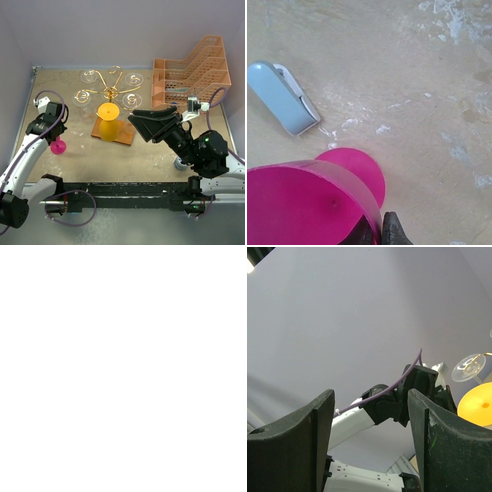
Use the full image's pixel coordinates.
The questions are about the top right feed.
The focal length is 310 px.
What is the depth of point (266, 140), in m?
0.284
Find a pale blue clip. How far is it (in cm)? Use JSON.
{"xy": [283, 108], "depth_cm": 24.5}
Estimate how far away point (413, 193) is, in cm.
29.0
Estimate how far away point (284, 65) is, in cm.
27.8
